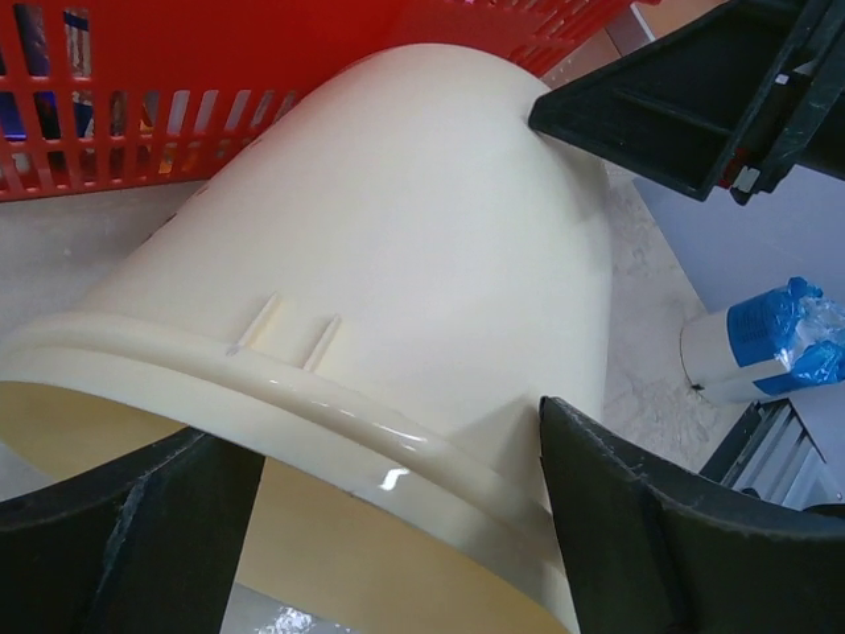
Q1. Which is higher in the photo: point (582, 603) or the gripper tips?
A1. the gripper tips

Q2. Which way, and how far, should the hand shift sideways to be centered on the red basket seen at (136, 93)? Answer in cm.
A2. left 13.2 cm

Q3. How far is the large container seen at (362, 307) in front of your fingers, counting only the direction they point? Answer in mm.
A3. 8 mm

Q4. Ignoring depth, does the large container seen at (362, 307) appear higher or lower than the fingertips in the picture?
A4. higher

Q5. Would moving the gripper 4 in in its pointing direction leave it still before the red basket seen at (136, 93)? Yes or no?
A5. yes

